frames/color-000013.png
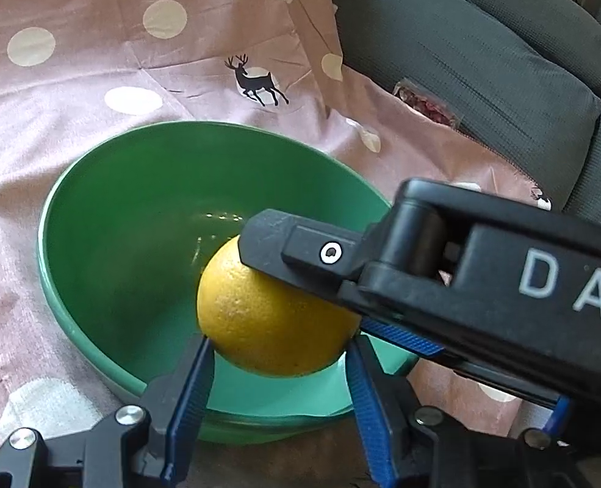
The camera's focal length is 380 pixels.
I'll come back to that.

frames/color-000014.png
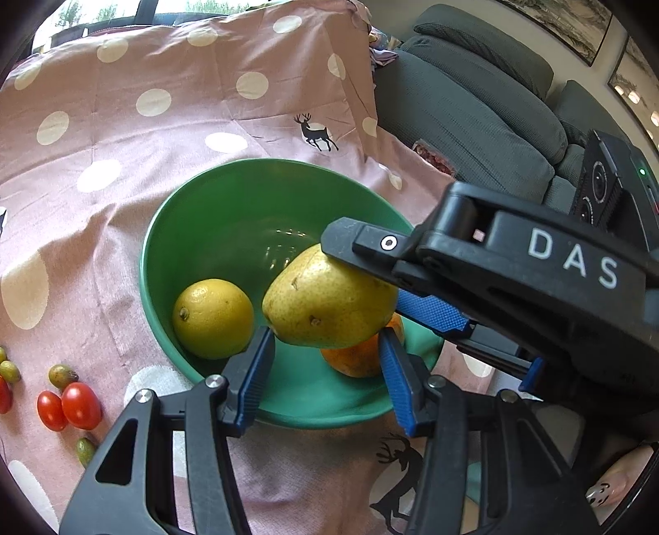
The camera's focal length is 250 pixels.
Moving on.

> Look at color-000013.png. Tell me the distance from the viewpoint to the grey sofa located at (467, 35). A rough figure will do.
60 centimeters.
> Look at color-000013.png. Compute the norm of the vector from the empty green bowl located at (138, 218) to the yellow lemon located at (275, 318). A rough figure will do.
16 centimeters.
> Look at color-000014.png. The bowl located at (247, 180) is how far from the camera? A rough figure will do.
19 centimeters.
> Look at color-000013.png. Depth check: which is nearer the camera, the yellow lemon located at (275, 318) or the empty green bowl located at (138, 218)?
The yellow lemon.
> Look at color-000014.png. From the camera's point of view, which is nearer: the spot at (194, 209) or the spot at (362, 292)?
The spot at (362, 292).
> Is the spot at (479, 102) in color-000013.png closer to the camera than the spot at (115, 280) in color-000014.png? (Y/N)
N.
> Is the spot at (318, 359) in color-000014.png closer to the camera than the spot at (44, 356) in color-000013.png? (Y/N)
N.
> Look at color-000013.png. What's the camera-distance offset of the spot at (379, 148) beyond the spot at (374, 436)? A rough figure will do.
44 centimeters.
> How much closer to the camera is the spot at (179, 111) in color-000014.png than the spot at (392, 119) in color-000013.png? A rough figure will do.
27 centimeters.
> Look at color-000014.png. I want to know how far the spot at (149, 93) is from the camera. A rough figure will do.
27 centimeters.
